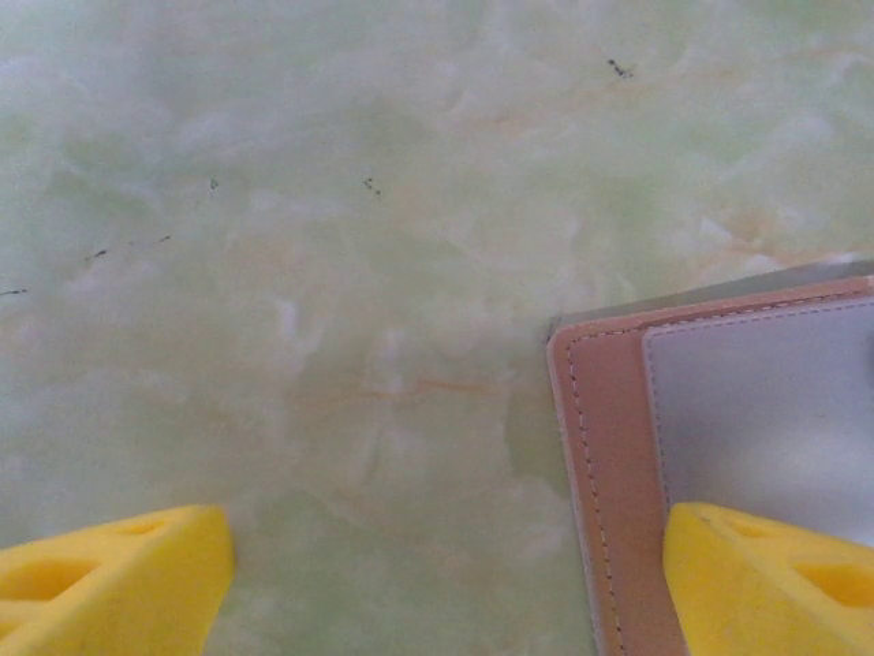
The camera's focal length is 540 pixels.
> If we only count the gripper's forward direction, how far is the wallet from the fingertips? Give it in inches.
about 0.5 inches
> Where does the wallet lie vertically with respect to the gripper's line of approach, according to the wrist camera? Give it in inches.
0.5 inches up
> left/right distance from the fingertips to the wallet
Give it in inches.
2.1 inches to the right
